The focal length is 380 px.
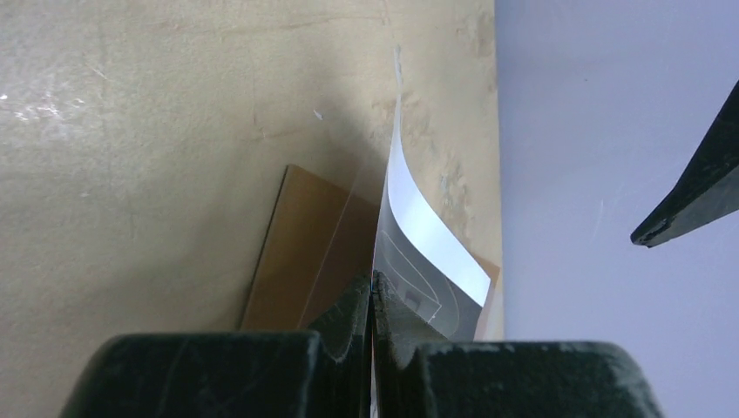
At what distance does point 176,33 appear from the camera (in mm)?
136

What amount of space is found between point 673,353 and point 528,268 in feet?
0.682

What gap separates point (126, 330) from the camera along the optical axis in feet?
0.447

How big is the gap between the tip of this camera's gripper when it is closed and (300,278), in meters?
0.066

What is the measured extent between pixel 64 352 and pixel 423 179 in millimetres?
244

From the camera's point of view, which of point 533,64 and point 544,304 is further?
point 544,304

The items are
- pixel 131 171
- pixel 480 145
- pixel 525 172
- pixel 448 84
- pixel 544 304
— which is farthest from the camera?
pixel 544 304

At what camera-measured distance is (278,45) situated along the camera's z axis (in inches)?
6.85

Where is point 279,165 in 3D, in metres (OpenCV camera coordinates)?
(-0.047, -0.024, 0.184)

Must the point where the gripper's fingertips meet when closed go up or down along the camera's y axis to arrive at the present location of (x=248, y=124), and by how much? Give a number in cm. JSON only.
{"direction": "up", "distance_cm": 6.6}

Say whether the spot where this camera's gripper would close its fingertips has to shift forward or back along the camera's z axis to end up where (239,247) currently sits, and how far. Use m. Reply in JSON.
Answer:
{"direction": "forward", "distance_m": 0.023}

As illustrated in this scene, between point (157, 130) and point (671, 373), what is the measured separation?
2.158ft

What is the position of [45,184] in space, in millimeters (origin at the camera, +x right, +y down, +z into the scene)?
(-99, -9, 112)

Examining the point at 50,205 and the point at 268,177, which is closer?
the point at 50,205

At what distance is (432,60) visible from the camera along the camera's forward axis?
0.295 m

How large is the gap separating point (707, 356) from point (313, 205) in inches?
21.85

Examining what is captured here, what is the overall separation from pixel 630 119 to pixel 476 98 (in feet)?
0.542

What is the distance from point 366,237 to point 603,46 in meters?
0.318

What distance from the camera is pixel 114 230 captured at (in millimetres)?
129

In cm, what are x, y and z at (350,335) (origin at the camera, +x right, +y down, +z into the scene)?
(-0.6, 2.6, 8.1)

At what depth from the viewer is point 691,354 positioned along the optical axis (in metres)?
0.481

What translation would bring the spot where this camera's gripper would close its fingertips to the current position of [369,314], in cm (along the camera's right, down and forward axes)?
(0.0, 0.0, -4.8)

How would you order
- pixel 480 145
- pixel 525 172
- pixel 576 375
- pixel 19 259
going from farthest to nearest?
pixel 525 172
pixel 480 145
pixel 19 259
pixel 576 375

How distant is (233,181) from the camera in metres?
0.164

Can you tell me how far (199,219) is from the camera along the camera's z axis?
0.154 meters

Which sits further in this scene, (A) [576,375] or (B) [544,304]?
(B) [544,304]

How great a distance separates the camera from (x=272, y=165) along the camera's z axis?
0.593 ft
